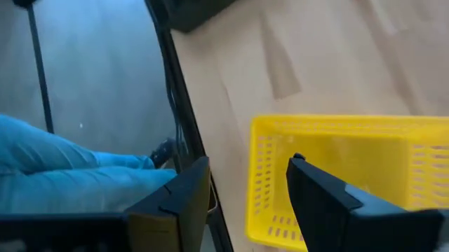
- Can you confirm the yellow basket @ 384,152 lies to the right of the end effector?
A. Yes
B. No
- A
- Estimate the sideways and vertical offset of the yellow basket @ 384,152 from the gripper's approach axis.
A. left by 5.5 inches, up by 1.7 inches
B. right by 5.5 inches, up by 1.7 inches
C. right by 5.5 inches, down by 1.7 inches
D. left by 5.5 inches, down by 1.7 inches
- C
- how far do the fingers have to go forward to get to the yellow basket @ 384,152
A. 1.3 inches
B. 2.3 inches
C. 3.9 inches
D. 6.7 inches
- C
